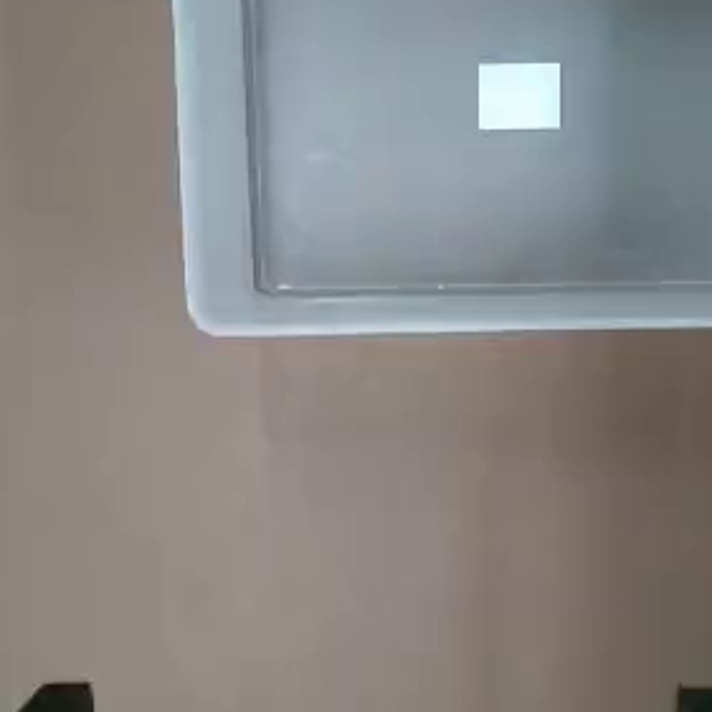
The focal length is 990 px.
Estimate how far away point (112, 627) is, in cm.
59.9
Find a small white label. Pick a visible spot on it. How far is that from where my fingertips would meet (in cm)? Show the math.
Where the fingertips would meet: pixel (390, 703), depth ≈ 15.6 cm
Small white label: pixel (520, 92), depth ≈ 55.4 cm
Forward = object depth - fingertip depth = 55.4 - 15.6 = 39.8 cm
Right of the fingertips ≈ 5.2 cm
Down from the fingertips ≈ -21.5 cm
Total distance = √(forward² + right² + down²) = √(39.8² + 5.2² + (-21.5)²) = 45.5 cm
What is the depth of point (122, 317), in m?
0.57
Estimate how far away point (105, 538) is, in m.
0.59
